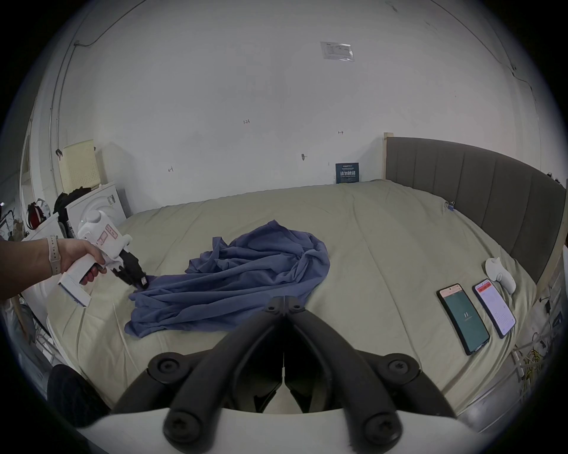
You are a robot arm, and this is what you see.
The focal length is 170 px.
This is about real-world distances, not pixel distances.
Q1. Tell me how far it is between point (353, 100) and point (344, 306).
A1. 1205mm

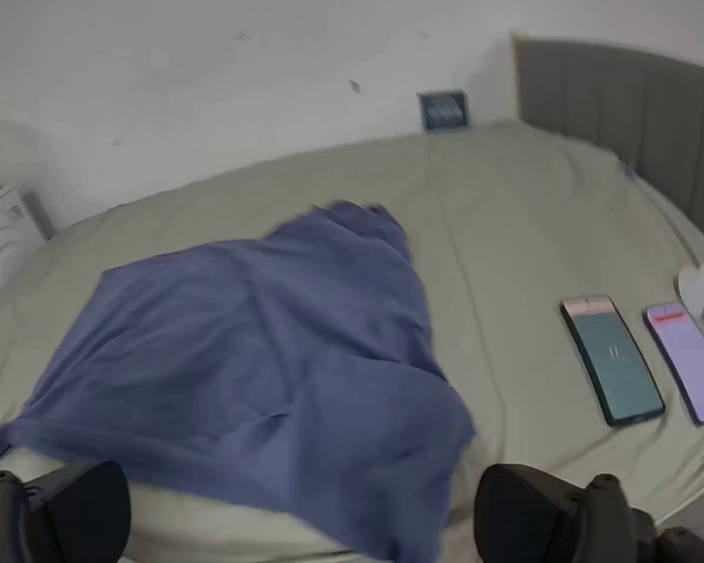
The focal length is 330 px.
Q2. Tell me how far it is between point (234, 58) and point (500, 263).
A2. 1108mm

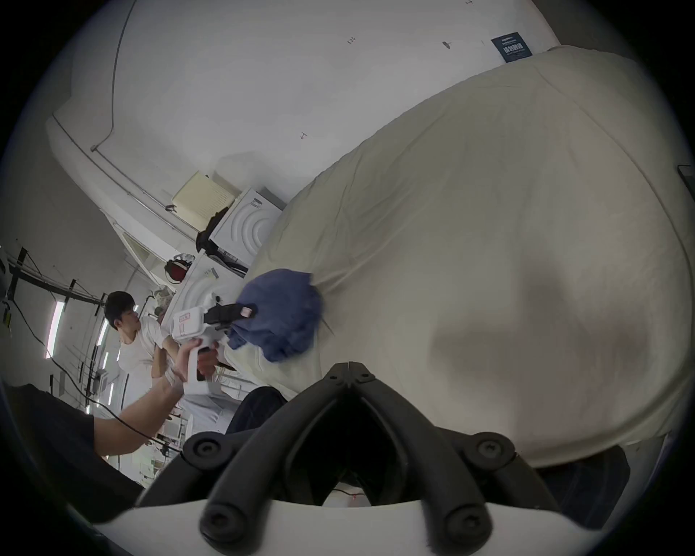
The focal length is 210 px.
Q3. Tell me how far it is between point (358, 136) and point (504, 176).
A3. 1071mm

